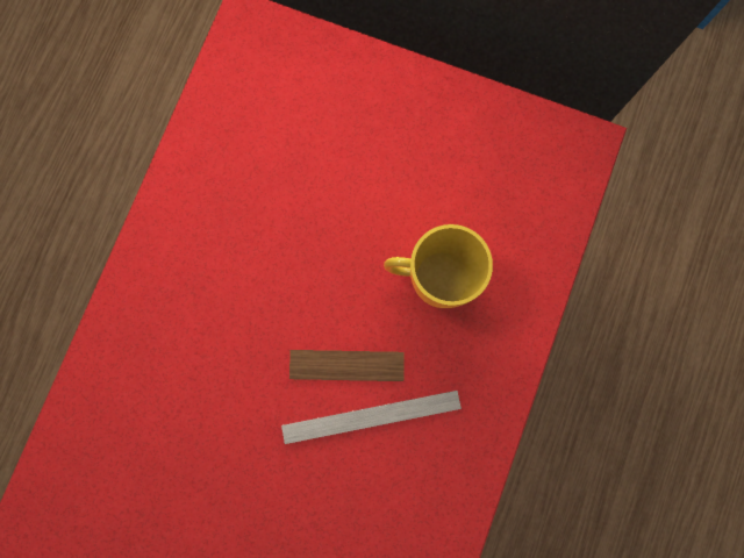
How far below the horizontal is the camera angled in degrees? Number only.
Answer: 82
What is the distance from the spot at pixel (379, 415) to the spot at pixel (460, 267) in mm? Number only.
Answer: 195
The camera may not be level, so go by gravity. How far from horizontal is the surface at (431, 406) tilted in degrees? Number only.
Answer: 0
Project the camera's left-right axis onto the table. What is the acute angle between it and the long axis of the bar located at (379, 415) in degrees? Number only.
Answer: 11
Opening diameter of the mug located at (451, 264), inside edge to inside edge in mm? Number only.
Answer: 77
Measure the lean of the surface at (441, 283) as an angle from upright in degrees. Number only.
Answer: 90
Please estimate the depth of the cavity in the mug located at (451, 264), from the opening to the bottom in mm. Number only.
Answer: 99
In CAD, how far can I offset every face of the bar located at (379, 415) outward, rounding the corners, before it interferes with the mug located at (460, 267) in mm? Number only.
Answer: 94
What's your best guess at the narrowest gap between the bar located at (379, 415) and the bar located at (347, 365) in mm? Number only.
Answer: 22
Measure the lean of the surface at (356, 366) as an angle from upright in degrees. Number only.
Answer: 90
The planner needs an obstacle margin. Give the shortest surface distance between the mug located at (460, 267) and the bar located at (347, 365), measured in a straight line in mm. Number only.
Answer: 62
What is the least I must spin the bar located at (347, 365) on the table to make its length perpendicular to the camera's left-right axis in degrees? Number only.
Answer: 88
